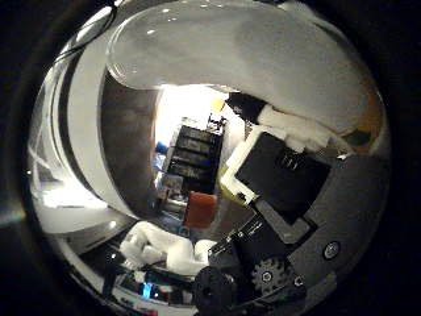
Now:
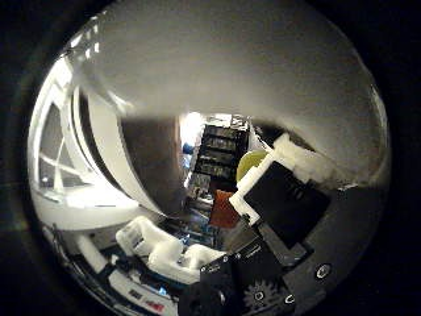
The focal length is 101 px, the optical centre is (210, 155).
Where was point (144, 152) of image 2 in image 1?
[118, 148]
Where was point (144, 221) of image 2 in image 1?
[149, 226]
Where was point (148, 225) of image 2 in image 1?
[155, 230]
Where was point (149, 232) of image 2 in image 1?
[159, 236]
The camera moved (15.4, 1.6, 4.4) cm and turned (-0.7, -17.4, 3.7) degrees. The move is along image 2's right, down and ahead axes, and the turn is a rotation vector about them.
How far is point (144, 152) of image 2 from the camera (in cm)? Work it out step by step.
In image 1: (118, 148)
Lens distortion: too large to triangulate
Depth by eye ≈ 171.7 cm
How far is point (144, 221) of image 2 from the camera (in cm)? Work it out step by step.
In image 1: (149, 226)
Lens distortion: too large to triangulate
Depth by eye ≈ 31.9 cm
